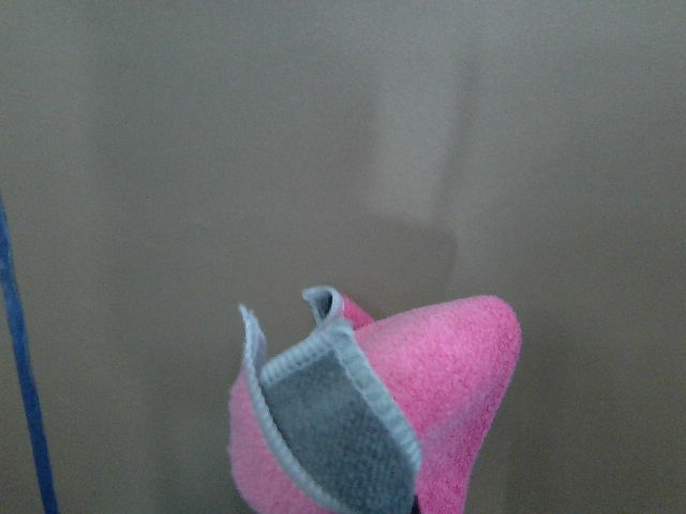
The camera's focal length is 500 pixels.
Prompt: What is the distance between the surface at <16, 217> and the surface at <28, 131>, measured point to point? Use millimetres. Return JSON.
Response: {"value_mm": 46}

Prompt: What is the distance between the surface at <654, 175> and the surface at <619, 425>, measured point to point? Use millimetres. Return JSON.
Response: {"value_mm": 142}

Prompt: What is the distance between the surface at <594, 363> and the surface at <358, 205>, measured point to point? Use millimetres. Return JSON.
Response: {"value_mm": 156}

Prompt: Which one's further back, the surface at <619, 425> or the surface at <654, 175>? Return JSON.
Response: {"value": "surface at <619, 425>"}

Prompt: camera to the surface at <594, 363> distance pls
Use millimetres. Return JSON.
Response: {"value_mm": 271}

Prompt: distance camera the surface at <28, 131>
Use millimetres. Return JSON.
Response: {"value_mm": 245}

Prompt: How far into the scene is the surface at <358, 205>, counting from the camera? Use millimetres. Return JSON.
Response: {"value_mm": 251}

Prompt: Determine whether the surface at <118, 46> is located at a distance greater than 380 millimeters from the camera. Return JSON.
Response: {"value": false}

